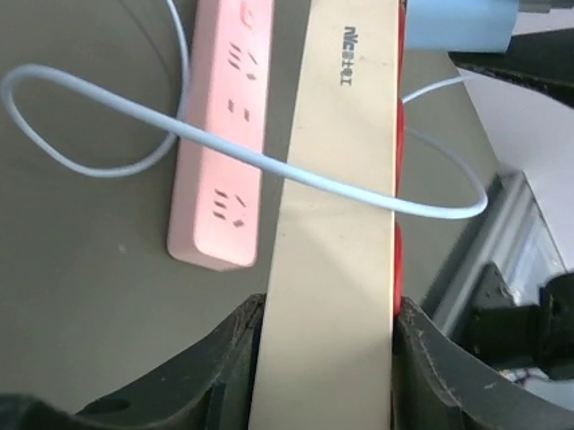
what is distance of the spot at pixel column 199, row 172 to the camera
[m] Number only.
0.290

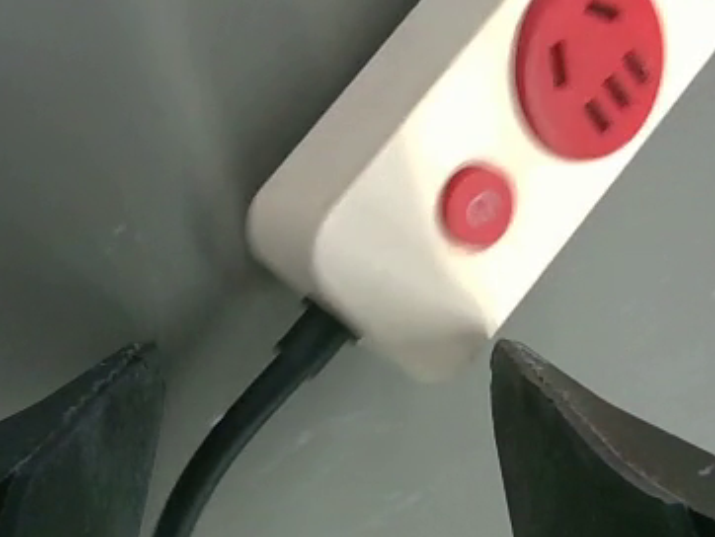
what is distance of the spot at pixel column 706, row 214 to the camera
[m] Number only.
0.214

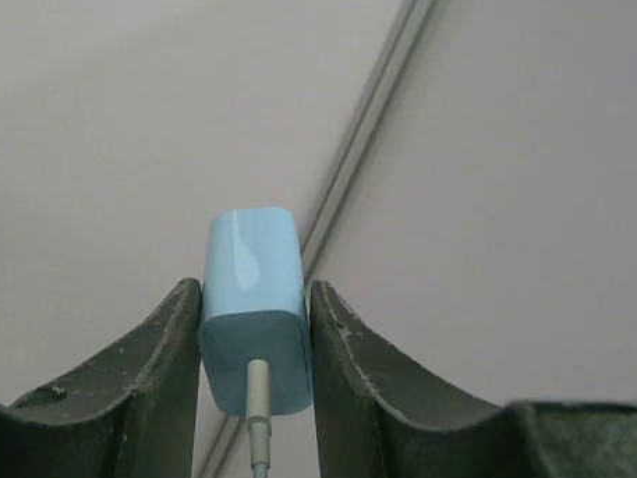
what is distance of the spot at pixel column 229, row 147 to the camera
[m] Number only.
0.588

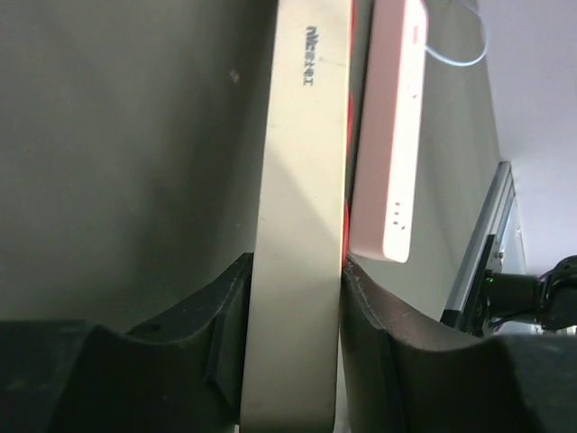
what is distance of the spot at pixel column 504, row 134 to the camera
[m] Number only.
0.635

